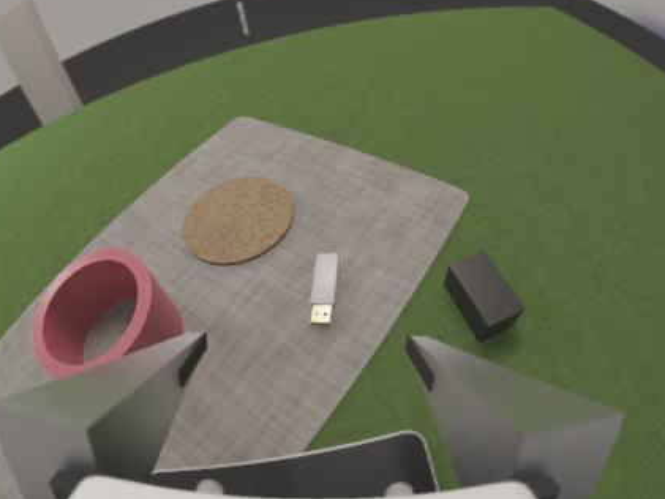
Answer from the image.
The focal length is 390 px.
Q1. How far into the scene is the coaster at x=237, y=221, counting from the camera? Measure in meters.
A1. 0.294

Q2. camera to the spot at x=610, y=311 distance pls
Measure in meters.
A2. 0.220

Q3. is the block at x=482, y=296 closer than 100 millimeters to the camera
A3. nope

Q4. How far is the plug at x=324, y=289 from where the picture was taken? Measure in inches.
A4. 9.6

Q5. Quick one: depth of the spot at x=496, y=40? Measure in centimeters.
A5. 49.9

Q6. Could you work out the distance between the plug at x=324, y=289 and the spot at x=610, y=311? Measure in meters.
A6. 0.203

